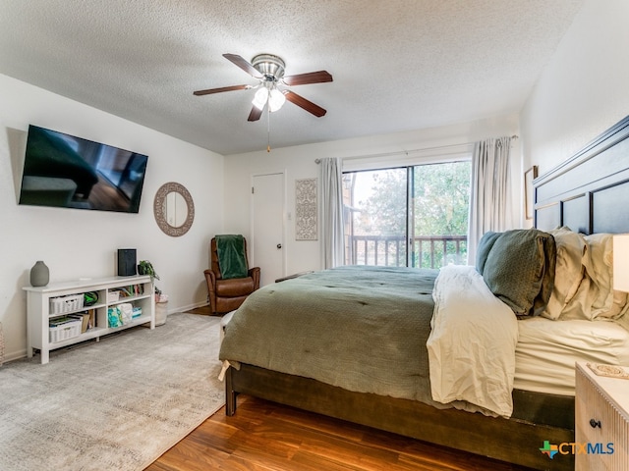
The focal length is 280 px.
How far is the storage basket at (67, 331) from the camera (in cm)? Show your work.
Endpoints: (48, 332), (81, 325)
Actual span ~ 32.2 cm
Apparent span = sqrt((81 - 48)**2 + (332 - 325)**2) = 34 px
Depth = focal length * actual span / apparent span = 280 * 32.2 / 34 = 265.2 cm
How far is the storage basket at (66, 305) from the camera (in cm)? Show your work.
Endpoints: (49, 306), (83, 301)
Actual span ~ 33.2 cm
Apparent span = sqrt((83 - 49)**2 + (306 - 301)**2) = 34 px
Depth = focal length * actual span / apparent span = 280 * 33.2 / 34 = 273.4 cm
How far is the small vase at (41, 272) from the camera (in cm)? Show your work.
Endpoints: (39, 260), (39, 287)
Actual span ~ 25.1 cm
Apparent span = 287 - 260 = 27 px
Depth = focal length * actual span / apparent span = 280 * 25.1 / 27 = 260.3 cm
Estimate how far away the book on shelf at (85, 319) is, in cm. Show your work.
Endpoints: (69, 316), (95, 310)
Actual span ~ 28.2 cm
Apparent span = sqrt((95 - 69)**2 + (316 - 310)**2) = 27 px
Depth = focal length * actual span / apparent span = 280 * 28.2 / 27 = 292.4 cm
